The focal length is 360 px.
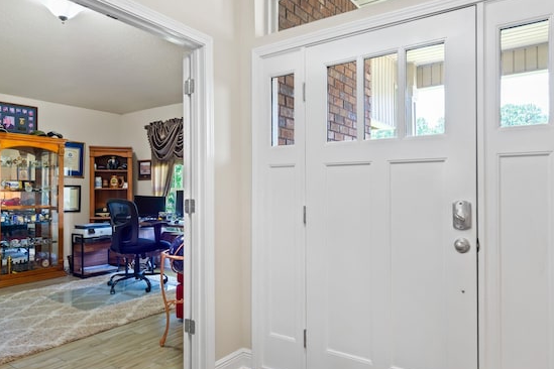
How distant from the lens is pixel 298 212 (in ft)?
7.22

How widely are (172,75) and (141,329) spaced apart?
2868mm

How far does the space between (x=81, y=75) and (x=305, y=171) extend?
11.5ft

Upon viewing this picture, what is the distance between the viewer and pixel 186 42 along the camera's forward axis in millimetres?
2138

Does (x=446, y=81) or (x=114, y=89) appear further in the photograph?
(x=114, y=89)

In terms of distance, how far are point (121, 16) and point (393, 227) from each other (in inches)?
67.7

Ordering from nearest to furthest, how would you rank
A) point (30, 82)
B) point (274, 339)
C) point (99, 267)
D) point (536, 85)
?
point (536, 85)
point (274, 339)
point (30, 82)
point (99, 267)

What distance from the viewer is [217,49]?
7.50ft

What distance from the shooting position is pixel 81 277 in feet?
16.4

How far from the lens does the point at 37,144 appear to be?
495cm

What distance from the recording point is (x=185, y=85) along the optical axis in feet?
7.41

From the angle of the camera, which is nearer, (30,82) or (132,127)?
(30,82)

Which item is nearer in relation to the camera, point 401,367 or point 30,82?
point 401,367

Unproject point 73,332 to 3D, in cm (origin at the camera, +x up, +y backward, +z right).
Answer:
(-126, -304, -174)

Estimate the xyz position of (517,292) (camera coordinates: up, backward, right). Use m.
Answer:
(-0.48, -1.60, 1.06)

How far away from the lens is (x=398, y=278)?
6.13 feet

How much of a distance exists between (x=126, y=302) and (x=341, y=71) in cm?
329

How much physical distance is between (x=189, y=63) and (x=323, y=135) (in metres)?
0.94

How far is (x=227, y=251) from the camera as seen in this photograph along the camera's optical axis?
231 cm

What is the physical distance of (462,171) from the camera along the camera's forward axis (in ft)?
5.63

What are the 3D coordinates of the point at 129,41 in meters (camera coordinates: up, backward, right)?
(1.35, -3.47, -1.40)

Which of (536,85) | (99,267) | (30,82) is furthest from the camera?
(99,267)

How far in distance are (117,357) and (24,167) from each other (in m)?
3.58
